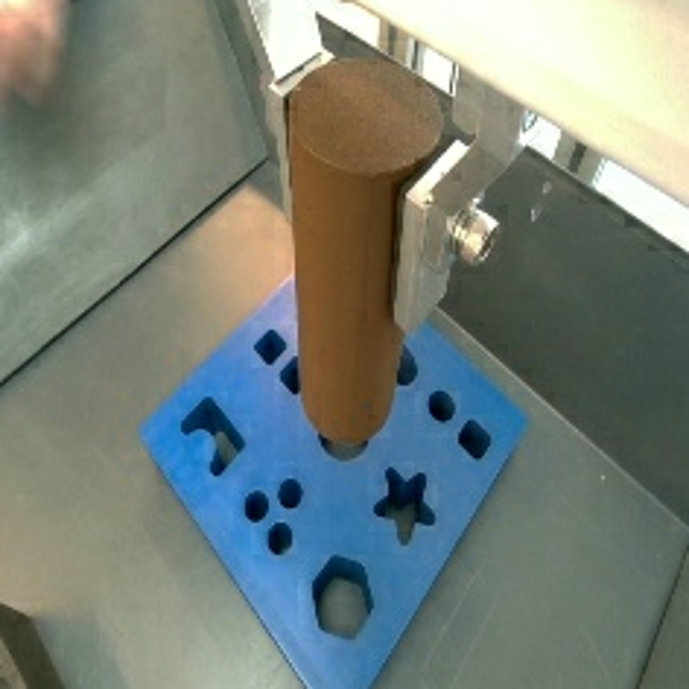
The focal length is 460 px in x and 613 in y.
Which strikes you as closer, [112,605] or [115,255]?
[112,605]

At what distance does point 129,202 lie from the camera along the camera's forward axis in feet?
1.626

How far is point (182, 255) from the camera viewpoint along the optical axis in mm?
514

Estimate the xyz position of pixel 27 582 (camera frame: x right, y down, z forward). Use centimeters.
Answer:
(-25.6, 14.5, 36.0)

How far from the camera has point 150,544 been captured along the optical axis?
14.80 inches

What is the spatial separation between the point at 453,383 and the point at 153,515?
271 millimetres

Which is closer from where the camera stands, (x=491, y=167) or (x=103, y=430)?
(x=491, y=167)

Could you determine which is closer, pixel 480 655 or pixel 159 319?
pixel 480 655

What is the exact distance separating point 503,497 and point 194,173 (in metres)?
0.427

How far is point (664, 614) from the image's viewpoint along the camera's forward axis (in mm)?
362

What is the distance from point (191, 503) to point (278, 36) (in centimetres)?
28.4

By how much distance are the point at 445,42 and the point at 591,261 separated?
326 mm

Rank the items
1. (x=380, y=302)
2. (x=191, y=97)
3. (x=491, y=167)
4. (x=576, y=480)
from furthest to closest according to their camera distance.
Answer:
(x=191, y=97) → (x=576, y=480) → (x=380, y=302) → (x=491, y=167)

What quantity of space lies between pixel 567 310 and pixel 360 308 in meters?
0.318

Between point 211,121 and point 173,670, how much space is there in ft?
1.438

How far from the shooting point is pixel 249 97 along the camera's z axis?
56.6 cm

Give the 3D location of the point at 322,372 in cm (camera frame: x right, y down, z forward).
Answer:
(-0.7, 0.7, 15.5)

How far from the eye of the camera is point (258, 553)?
327 mm

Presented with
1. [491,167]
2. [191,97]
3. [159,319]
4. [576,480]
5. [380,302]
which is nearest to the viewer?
[491,167]

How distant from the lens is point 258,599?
1.027 feet

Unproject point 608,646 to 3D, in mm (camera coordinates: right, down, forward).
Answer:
(203, 174, 351)

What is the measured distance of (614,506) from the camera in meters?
0.399

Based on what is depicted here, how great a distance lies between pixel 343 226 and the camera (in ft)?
0.385
